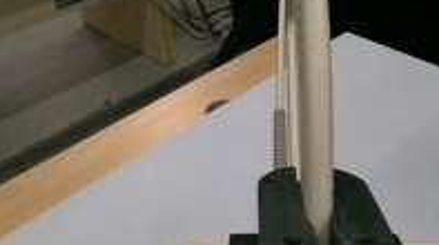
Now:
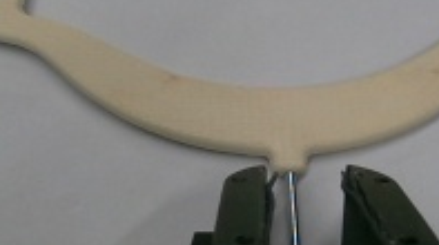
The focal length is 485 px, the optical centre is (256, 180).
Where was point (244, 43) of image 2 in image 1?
out of view
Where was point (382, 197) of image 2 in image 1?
on the gripper
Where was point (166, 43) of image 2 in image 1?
out of view
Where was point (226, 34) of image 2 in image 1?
out of view
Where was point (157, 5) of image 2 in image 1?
out of view
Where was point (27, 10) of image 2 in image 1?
out of view
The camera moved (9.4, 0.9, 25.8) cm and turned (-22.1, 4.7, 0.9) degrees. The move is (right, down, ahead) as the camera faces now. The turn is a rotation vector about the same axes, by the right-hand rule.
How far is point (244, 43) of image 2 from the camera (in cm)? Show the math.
Match in image 1: out of view, so can't triangulate
Depth: about 13.9 cm
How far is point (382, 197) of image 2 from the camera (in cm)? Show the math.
Match in image 1: it moves with the camera, so can't triangulate
Depth: about 8.5 cm
